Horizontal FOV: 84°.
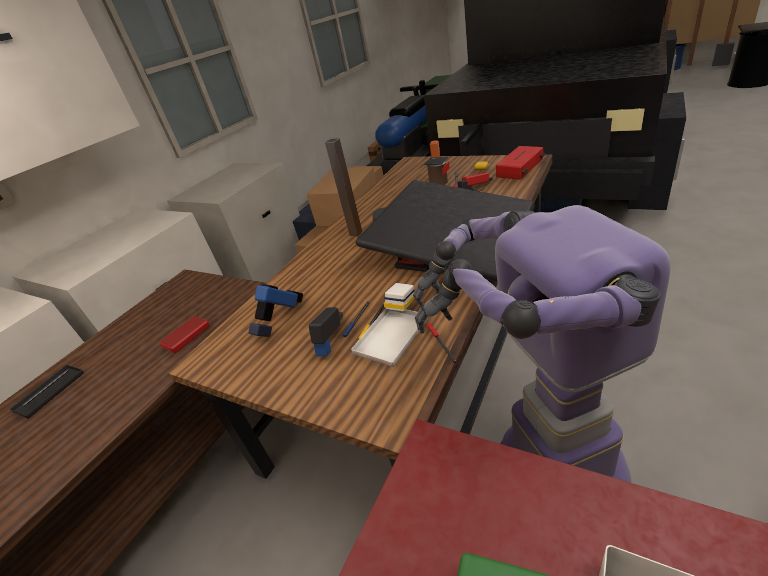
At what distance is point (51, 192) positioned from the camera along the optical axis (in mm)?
3042

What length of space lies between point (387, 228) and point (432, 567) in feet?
5.003

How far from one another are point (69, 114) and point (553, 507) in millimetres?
3140

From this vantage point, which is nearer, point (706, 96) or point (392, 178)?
point (392, 178)

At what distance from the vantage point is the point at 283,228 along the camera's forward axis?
162.04 inches

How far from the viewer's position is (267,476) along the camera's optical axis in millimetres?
2346

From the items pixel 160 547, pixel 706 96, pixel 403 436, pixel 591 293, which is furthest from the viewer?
pixel 706 96

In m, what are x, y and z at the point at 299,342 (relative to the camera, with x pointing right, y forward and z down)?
(-0.369, 1.853, 0.238)

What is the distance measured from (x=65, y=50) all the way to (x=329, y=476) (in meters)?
2.859

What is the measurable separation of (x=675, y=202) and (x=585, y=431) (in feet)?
10.453

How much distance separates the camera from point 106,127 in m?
2.706

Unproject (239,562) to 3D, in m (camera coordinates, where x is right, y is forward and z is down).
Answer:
(-0.684, 2.009, 1.300)

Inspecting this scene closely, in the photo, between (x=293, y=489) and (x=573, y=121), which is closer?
(x=293, y=489)

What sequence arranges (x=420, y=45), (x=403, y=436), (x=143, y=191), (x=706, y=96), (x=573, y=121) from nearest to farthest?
1. (x=403, y=436)
2. (x=573, y=121)
3. (x=143, y=191)
4. (x=706, y=96)
5. (x=420, y=45)

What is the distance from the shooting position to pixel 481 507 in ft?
3.481

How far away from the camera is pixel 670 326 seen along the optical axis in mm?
2678

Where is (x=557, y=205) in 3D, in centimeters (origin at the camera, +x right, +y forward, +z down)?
(165.1, 403.5, -78.5)

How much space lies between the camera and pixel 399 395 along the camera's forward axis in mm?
1512

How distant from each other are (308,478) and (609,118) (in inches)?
127.08

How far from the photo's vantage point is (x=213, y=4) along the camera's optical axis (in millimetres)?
3948

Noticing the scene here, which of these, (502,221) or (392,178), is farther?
(392,178)

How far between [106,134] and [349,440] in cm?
257.4

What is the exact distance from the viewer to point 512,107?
345.4 centimetres
